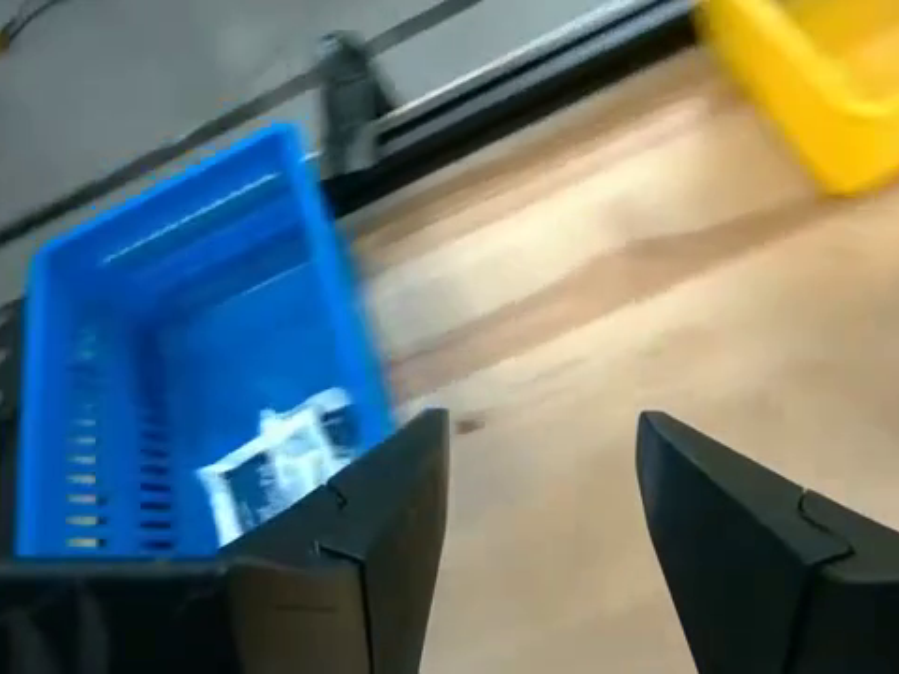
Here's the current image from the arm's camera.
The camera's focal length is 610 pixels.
Query: Which side of the photo is the yellow bin at (877, 75) on, right or left?
Result: right
Query: If the camera swivels sideways, in which direction, right or left, is the blue bin at (167, 356) lost before it is ever centred?
Result: right
